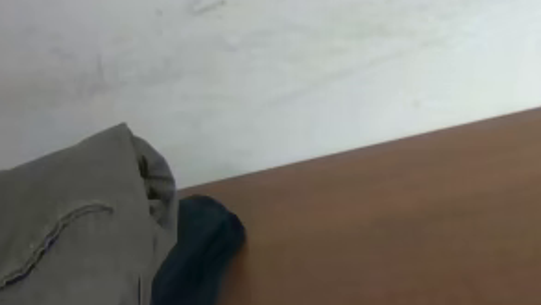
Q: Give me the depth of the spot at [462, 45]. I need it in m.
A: The depth of the spot at [462, 45] is 0.593 m.
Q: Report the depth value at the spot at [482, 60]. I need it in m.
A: Looking through the camera, the spot at [482, 60] is about 0.599 m away.
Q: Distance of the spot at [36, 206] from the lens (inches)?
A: The camera sees the spot at [36, 206] at a depth of 16.6 in.
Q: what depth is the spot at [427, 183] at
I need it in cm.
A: The camera sees the spot at [427, 183] at a depth of 51.8 cm.
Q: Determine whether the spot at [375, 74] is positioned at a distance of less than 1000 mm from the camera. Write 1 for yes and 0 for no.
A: 1
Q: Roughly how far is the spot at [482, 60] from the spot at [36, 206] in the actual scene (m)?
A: Straight-line distance, the spot at [482, 60] to the spot at [36, 206]: 0.430 m.
